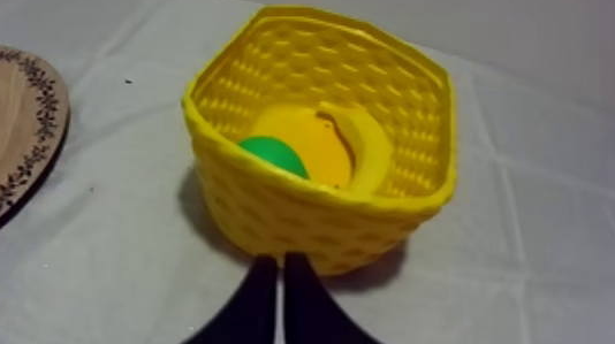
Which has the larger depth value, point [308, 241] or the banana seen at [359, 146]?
the banana seen at [359, 146]

